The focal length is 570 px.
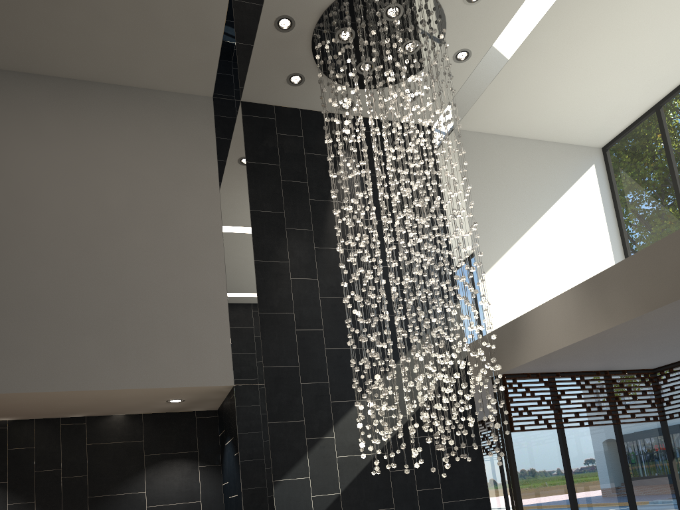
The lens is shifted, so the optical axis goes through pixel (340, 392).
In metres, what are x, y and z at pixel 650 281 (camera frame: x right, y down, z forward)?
(2.42, -0.87, 4.47)

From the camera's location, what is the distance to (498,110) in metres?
6.80

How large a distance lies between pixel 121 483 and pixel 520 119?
6354 mm

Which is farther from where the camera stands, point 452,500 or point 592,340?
point 452,500

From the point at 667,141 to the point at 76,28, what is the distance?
21.4ft

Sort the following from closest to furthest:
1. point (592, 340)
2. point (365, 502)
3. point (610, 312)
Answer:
point (610, 312) < point (592, 340) < point (365, 502)

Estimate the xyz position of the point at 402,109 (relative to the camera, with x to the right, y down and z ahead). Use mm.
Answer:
(627, -2860, 5781)

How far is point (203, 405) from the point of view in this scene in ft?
20.8

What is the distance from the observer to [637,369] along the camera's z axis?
704 cm

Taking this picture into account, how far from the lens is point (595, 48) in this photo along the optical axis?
597 centimetres

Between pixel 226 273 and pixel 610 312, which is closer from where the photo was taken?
pixel 610 312

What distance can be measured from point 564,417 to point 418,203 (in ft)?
10.1

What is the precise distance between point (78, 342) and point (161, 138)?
229 cm

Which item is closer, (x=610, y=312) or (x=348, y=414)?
(x=610, y=312)

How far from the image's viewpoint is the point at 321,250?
6.11 m

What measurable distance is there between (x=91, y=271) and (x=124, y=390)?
1.15m

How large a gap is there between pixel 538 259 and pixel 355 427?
326 cm

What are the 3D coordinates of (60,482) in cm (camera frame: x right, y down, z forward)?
(-293, 94, 600)

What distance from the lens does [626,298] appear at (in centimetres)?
470

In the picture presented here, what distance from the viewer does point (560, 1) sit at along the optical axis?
5.33 m

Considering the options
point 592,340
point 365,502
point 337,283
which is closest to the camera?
point 592,340

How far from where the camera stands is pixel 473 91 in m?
6.42

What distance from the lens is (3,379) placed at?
4869 mm
